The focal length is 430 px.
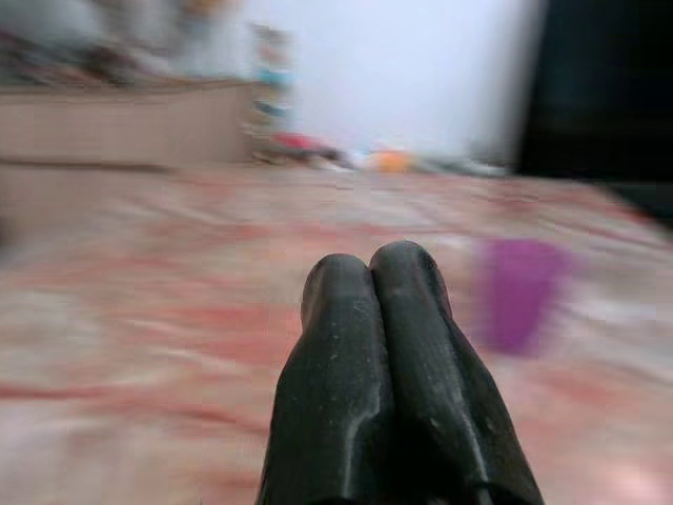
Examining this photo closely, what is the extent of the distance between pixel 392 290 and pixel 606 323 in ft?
1.333

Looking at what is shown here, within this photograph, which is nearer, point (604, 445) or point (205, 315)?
point (604, 445)

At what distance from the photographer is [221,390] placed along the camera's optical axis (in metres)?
0.321

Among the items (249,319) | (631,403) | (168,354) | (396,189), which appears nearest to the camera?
(631,403)

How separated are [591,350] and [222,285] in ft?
1.211

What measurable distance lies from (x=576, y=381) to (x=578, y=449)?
71 mm

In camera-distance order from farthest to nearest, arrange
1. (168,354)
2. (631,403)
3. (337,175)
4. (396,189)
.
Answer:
(337,175), (396,189), (168,354), (631,403)

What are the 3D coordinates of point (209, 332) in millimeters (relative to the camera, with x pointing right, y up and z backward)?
(-121, -75, -391)

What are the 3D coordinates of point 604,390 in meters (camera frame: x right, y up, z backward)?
(0.200, -0.105, -0.321)

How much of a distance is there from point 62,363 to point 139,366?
0.069 m

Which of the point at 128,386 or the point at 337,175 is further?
the point at 337,175

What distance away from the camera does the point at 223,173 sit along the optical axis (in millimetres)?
973

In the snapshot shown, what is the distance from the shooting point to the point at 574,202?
2.668 feet

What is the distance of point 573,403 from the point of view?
0.309 meters

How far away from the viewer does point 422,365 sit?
0.062 m

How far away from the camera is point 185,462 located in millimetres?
265

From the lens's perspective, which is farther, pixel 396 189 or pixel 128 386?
pixel 396 189

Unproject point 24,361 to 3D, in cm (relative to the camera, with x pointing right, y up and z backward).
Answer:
(-26.9, -9.3, -35.7)

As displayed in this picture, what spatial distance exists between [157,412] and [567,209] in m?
0.758

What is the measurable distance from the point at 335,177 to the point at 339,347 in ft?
2.897

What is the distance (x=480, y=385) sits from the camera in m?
0.061

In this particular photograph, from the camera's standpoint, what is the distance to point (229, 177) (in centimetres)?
94.3

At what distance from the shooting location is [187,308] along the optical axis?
0.430 m
